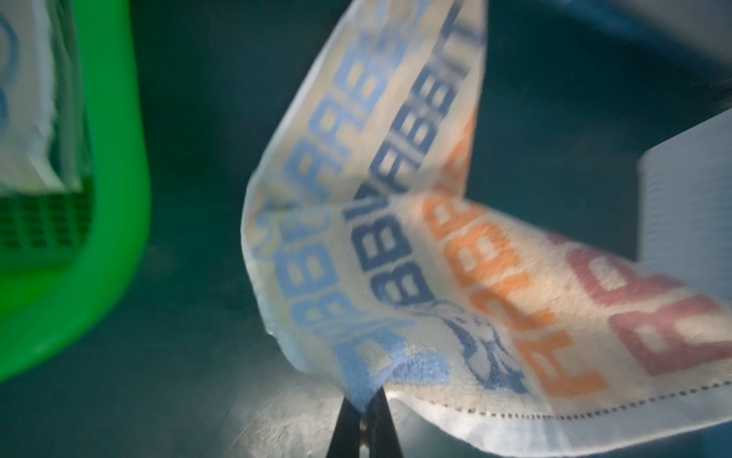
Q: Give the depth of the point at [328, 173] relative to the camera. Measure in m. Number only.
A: 0.198
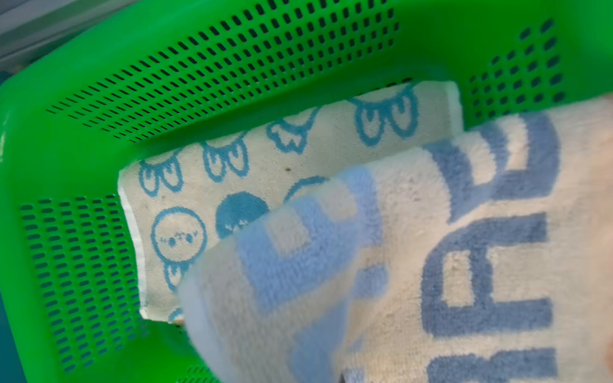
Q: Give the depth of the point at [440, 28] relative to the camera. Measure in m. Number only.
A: 0.166
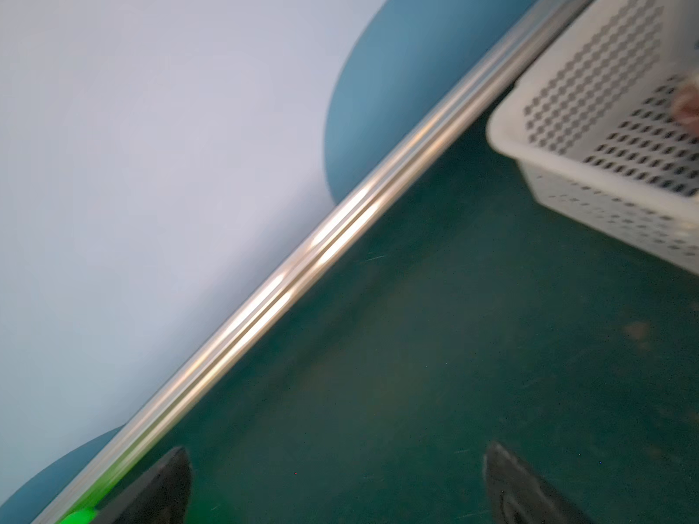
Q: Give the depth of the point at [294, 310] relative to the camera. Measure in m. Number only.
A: 0.409
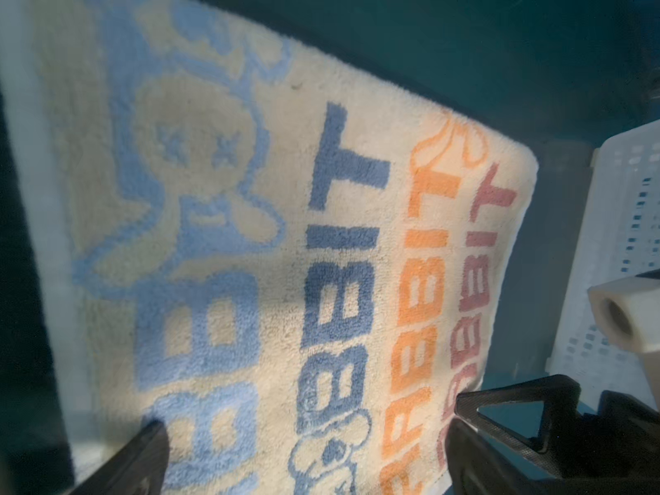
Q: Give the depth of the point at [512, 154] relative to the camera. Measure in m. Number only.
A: 0.191
